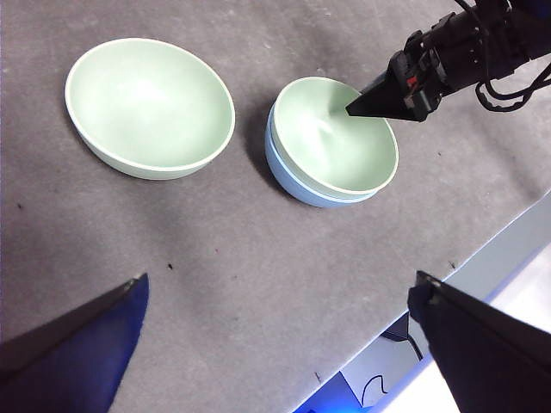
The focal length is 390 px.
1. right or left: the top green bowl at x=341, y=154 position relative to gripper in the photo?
right
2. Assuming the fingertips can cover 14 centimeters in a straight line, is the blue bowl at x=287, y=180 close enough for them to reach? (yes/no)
no
